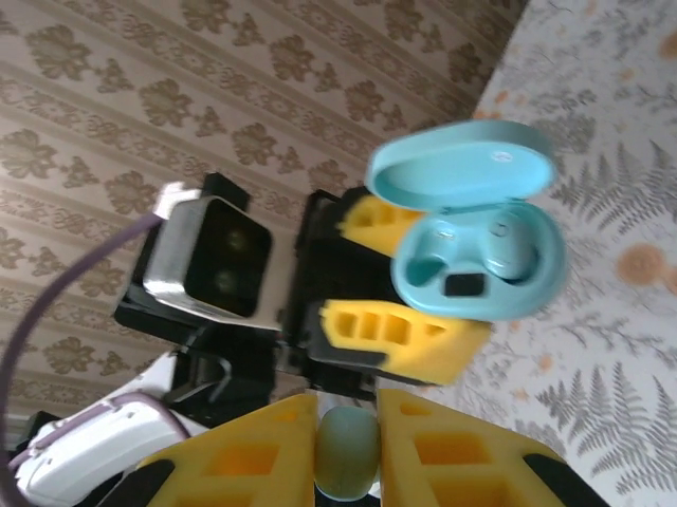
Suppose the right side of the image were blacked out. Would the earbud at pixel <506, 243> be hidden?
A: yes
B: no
A: yes
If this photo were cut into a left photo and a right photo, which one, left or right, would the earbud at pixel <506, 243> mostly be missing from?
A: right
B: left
B: left
